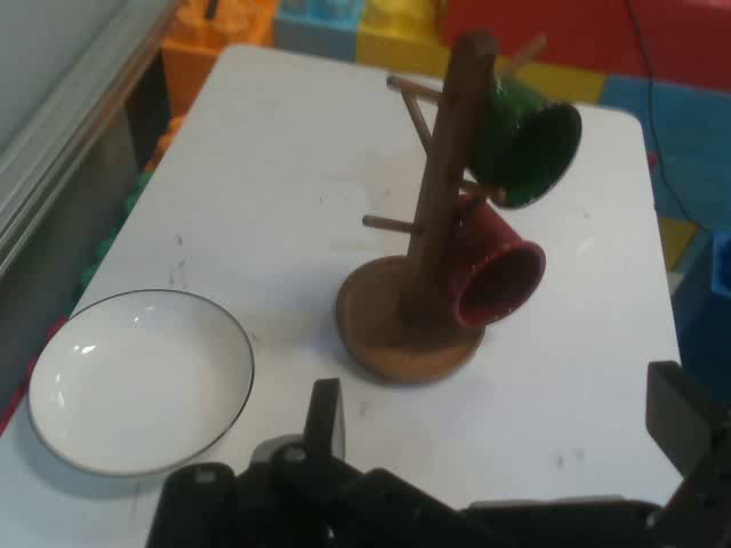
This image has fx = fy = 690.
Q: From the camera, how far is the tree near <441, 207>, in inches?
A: 21.7 in
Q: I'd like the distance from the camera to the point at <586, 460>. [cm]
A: 61.8 cm
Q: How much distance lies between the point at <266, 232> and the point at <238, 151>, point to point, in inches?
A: 5.4 in
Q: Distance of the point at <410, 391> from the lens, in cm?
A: 64.4 cm
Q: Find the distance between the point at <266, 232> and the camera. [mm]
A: 751 mm
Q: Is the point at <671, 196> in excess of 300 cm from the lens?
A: no
